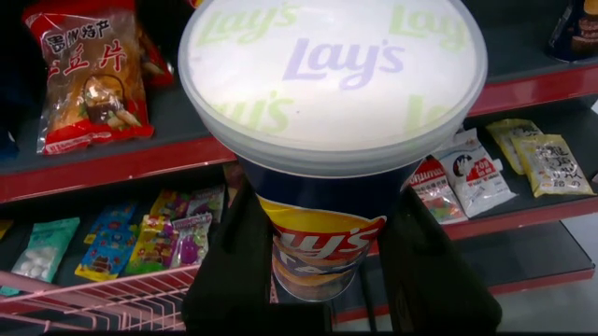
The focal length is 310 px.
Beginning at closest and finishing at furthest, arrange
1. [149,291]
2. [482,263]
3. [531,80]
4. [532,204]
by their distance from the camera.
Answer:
[531,80], [149,291], [532,204], [482,263]

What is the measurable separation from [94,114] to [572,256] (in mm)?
1398

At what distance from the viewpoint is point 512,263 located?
1.028 metres

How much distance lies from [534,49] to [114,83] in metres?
0.617

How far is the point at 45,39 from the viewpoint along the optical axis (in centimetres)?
46.7

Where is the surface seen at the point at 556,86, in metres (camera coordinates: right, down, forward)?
(0.346, -0.116, 0.408)

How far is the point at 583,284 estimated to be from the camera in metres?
1.032

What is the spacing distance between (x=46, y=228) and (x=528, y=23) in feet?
4.100

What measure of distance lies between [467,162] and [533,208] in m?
0.180

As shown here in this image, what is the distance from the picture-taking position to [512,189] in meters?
0.761

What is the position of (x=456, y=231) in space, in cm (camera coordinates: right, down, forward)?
(37.6, 14.3, 72.7)

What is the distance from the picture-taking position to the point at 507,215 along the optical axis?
0.726 metres

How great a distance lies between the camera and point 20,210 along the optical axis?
927 millimetres

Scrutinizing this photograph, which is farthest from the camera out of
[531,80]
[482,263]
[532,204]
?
[482,263]

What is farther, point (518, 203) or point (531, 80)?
point (518, 203)

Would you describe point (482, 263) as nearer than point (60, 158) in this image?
No

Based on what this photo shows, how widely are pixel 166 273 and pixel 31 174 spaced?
0.799ft

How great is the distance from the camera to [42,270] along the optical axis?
809 millimetres

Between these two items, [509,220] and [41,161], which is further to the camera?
[509,220]

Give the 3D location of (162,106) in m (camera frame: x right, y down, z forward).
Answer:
(-0.224, -0.107, 0.493)

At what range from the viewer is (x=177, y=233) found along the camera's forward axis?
0.788 metres

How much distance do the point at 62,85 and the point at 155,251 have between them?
451 millimetres

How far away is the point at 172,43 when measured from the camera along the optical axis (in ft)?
1.895
